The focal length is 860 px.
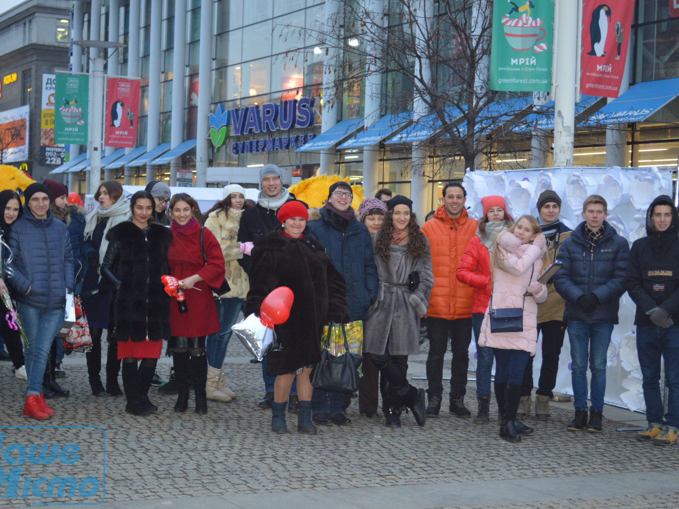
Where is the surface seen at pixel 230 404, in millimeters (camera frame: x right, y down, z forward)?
(-969, 1335, 7594)

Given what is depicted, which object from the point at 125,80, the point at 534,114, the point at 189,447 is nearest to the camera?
the point at 189,447

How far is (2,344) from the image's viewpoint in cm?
965

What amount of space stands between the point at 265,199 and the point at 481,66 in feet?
42.5

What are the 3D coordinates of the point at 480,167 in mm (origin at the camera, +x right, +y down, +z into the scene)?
(3435, -2133, 20950)

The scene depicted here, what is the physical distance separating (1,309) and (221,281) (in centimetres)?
175

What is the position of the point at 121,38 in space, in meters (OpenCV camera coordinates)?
(-12.14, -12.02, 47.51)

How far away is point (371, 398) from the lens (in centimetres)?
732

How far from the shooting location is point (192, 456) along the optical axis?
5.62 metres

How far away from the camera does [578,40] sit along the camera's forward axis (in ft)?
33.8

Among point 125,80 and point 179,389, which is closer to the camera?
point 179,389

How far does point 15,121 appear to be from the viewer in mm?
68685

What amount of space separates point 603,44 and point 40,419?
11651 millimetres

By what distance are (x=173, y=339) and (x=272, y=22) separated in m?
28.4

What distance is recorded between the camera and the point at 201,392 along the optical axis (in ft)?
23.2

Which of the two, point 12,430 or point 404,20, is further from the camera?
point 404,20

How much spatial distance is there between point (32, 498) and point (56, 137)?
21.8 m

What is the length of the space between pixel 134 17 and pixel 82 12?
10672 millimetres

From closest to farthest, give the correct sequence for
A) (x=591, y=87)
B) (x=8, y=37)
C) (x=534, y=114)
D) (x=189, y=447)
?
(x=189, y=447), (x=591, y=87), (x=534, y=114), (x=8, y=37)

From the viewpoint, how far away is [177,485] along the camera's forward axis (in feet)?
16.2

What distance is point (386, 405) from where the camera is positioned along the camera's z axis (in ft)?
23.0

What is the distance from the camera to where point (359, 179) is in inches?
1170

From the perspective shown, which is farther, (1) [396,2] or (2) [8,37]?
(2) [8,37]
